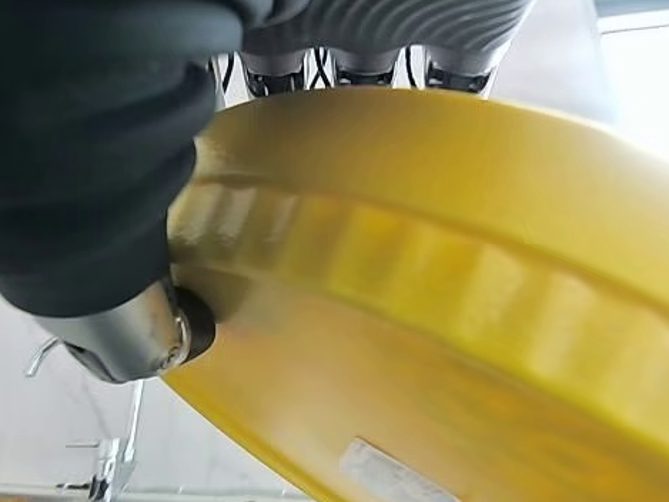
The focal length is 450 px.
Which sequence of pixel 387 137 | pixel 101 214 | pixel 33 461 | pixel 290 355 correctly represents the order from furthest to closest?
pixel 33 461 → pixel 290 355 → pixel 387 137 → pixel 101 214

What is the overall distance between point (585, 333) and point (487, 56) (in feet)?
0.218

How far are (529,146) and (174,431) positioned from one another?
3.008 feet

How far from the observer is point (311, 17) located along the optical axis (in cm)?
8.1

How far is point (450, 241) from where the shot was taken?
0.070 m

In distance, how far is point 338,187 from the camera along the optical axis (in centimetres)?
7.8

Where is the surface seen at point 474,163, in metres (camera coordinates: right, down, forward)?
(0.022, -0.014, 0.073)

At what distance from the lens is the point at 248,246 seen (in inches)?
3.28

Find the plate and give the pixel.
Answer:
(497,350)

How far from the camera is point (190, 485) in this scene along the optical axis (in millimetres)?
812

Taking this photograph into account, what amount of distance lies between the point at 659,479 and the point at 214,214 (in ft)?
0.277

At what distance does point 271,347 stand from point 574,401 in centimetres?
6.6

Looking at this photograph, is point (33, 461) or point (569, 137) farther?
point (33, 461)

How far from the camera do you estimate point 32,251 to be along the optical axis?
0.057m

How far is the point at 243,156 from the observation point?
9.2 cm

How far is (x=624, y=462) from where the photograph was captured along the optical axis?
0.067 m

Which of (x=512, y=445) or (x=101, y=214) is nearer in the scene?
(x=101, y=214)

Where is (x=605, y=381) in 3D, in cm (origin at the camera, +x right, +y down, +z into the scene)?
(3.6, 1.8, 6.3)
